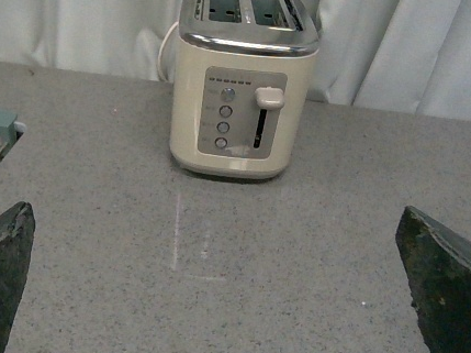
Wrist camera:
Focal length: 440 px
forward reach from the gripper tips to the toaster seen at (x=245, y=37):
35.5cm
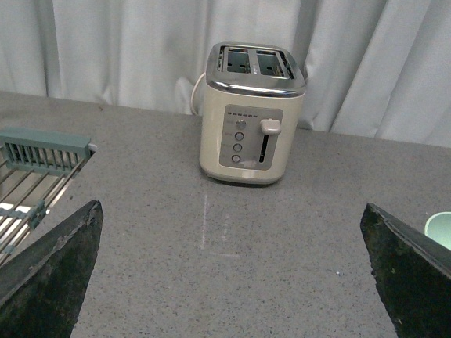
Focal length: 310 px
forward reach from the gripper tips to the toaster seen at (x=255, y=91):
34.1cm
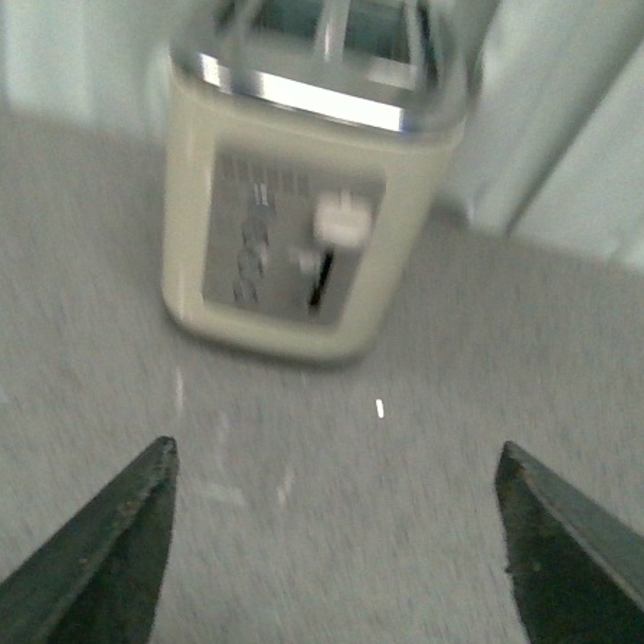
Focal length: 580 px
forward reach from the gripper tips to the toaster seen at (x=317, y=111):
19.9cm
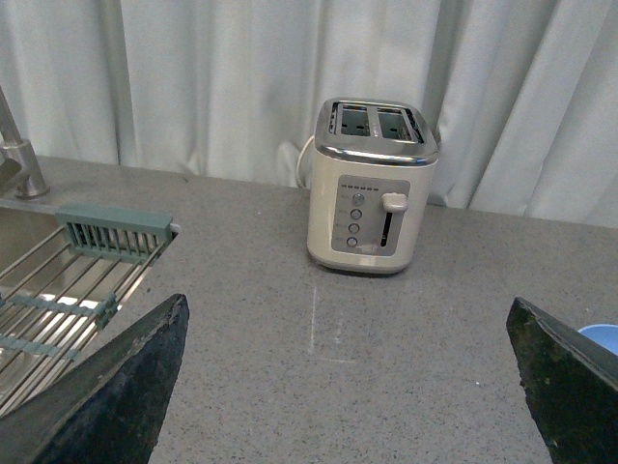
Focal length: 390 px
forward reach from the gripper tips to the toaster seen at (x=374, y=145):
36.4cm
